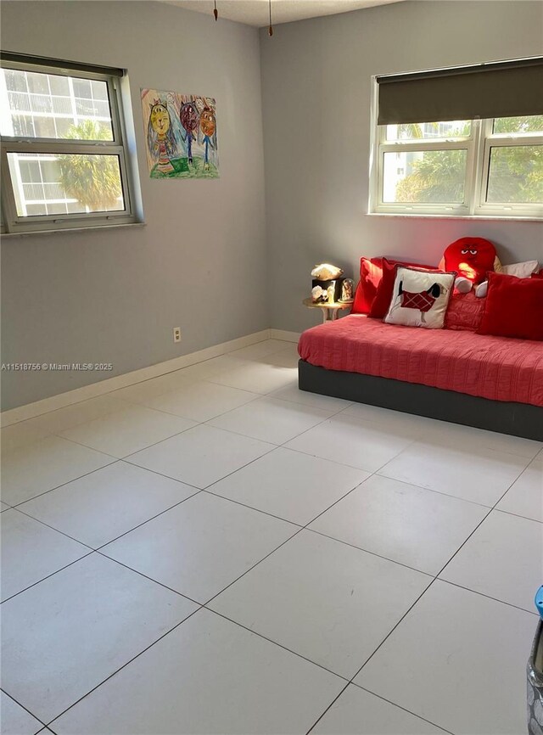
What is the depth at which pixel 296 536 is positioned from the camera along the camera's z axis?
233cm

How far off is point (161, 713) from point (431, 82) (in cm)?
406

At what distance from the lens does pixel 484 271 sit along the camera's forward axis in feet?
12.7

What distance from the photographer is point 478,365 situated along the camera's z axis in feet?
10.3

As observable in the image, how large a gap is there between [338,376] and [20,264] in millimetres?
2076

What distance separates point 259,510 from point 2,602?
1.05 meters

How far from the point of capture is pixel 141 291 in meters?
4.14

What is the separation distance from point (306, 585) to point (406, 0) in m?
3.84

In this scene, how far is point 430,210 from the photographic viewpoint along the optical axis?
4.24 meters

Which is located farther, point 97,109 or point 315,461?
point 97,109

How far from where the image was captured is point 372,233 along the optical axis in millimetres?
4500

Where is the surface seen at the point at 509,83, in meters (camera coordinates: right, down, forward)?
(1.54, -1.83, 3.67)

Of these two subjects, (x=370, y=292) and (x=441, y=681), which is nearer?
(x=441, y=681)

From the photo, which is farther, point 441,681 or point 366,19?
point 366,19

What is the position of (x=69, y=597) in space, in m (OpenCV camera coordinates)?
(-0.72, 0.82, 2.02)

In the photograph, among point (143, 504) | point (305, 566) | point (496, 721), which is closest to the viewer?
point (496, 721)

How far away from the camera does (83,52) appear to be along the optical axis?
138 inches

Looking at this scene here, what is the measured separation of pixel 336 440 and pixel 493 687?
5.49 feet

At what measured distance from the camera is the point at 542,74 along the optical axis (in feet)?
11.6

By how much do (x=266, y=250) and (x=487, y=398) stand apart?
2.67 m

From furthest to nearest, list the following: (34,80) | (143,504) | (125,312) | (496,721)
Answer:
(125,312)
(34,80)
(143,504)
(496,721)

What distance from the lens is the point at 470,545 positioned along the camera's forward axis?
7.35 ft

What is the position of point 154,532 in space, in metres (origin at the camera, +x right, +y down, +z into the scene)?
(-0.49, 0.69, 2.39)
